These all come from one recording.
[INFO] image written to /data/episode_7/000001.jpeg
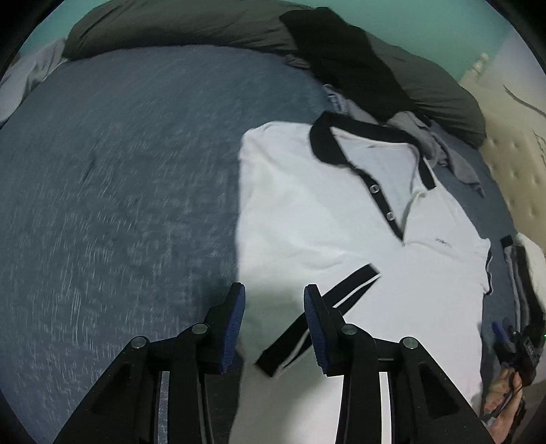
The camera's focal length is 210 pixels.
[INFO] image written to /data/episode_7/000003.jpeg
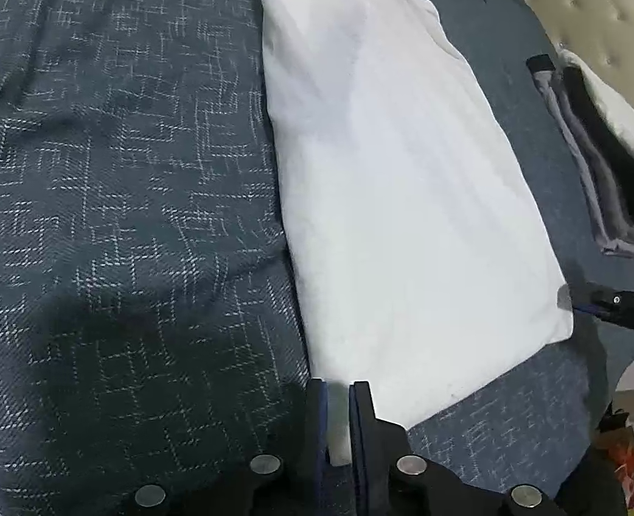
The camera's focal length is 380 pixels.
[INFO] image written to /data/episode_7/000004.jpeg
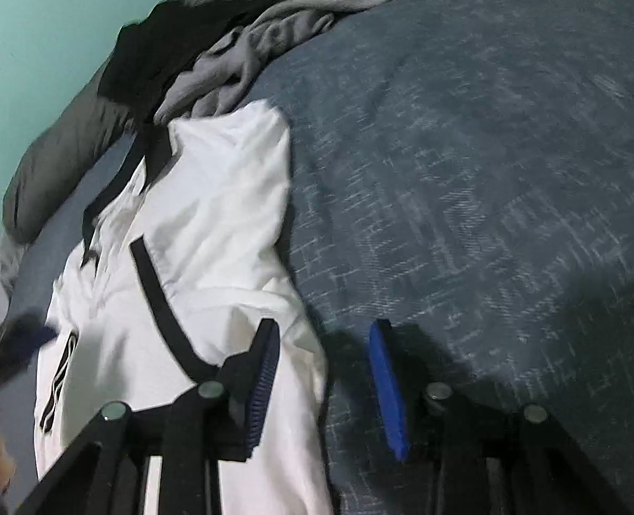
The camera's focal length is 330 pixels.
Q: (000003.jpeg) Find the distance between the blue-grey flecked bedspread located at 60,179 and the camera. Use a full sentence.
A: The distance between the lens and the blue-grey flecked bedspread located at 60,179 is 4.5 inches.
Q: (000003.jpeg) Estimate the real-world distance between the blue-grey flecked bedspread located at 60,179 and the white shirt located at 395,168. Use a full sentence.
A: The estimated distance from the white shirt located at 395,168 to the blue-grey flecked bedspread located at 60,179 is 6.7 inches.
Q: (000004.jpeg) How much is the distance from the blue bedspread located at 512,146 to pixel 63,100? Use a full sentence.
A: Measured point to point, the blue bedspread located at 512,146 and pixel 63,100 are 51.6 inches apart.
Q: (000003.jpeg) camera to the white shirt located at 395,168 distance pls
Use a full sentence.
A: The image puts the white shirt located at 395,168 at a depth of 8.4 inches.
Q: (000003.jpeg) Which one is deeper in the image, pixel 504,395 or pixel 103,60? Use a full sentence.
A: Comparing how far pixel 103,60 and pixel 504,395 are from the camera, the farther is pixel 504,395.
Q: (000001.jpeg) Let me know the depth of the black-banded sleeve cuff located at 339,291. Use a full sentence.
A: The depth of the black-banded sleeve cuff located at 339,291 is 7.9 inches.
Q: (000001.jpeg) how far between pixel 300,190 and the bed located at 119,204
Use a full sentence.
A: The vector from pixel 300,190 to the bed located at 119,204 has a length of 8.2 inches.
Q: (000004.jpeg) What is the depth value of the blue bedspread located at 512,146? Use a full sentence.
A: Measured from the camera, the blue bedspread located at 512,146 is 5.3 inches away.
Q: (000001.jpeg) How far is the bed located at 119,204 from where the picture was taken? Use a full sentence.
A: Relative to the camera, the bed located at 119,204 sits at a depth of 7.3 inches.
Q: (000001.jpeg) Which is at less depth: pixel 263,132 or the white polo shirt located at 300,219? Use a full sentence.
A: The nearer to the camera, of pixel 263,132 and the white polo shirt located at 300,219, is the white polo shirt located at 300,219.
